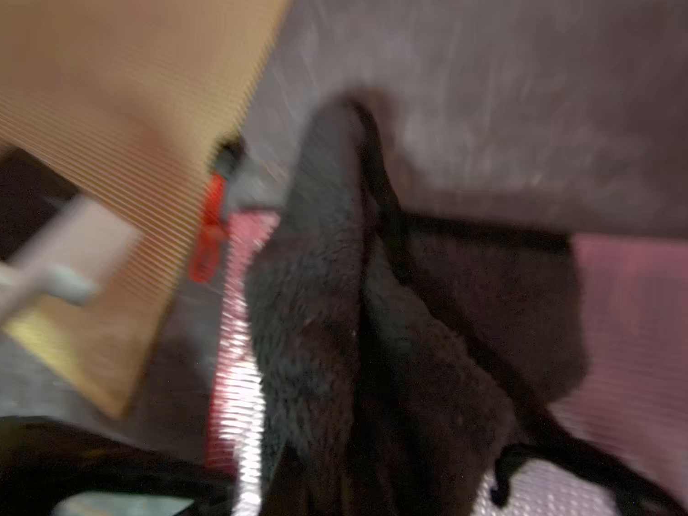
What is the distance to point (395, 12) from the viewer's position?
0.425 feet

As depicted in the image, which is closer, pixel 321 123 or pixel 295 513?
pixel 295 513

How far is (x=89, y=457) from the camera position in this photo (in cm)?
10.0

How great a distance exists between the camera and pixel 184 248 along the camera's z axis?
147 millimetres

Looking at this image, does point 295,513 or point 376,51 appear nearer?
point 295,513

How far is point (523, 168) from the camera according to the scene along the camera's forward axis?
11.8 centimetres

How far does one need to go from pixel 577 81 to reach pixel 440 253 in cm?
7.5

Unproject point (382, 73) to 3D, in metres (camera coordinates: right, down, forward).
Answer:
(0.016, -0.073, 0.130)

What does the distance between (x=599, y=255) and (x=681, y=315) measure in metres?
0.029

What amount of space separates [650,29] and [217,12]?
0.177m

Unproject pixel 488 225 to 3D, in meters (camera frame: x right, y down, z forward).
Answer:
(0.055, -0.012, 0.120)

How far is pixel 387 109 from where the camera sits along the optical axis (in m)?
0.129

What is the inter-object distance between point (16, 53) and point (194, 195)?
16.0 centimetres

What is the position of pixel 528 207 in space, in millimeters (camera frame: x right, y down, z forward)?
(68, -17, 117)

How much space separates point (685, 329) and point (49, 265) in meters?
0.207

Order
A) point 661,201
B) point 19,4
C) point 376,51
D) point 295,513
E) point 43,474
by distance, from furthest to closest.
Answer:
point 19,4 → point 376,51 → point 661,201 → point 43,474 → point 295,513

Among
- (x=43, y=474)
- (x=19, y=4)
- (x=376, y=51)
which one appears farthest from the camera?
(x=19, y=4)

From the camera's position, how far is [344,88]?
0.133 metres

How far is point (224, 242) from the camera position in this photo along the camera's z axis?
143mm

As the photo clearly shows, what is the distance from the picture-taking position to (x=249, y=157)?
0.142 meters

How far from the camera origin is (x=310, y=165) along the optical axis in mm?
119

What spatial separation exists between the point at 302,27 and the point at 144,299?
0.145 metres

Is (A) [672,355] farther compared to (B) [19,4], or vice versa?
(B) [19,4]
